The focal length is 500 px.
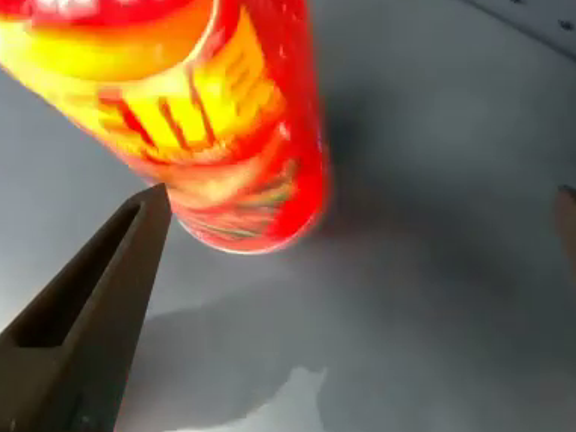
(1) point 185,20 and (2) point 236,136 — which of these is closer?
(1) point 185,20

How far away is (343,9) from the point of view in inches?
9.51

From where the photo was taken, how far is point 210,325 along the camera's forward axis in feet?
0.66

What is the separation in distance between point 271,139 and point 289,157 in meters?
0.02

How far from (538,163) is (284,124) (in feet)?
0.46

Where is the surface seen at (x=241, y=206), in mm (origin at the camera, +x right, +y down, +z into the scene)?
(-14, -3, 148)

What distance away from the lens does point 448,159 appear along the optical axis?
0.21 m

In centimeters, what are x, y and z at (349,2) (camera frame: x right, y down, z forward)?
(3.1, -10.5, 24.2)

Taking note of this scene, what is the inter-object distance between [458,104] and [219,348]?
14.9cm

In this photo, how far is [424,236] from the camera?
205 millimetres

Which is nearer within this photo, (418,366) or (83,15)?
(83,15)

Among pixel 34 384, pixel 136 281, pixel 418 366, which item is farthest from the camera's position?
pixel 418 366

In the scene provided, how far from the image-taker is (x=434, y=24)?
9.19 inches

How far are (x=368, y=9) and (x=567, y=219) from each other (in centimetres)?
16.7

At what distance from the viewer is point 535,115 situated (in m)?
0.22

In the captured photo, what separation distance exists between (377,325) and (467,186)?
0.07 metres

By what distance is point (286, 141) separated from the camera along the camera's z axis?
0.13m

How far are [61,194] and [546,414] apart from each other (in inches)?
8.80

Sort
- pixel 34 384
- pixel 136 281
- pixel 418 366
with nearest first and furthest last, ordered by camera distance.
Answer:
pixel 34 384
pixel 136 281
pixel 418 366

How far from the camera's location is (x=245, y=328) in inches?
7.85

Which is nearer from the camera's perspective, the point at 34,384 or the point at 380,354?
the point at 34,384

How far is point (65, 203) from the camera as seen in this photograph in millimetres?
227

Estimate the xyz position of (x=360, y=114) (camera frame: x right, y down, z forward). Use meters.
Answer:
(0.033, -0.046, 0.223)
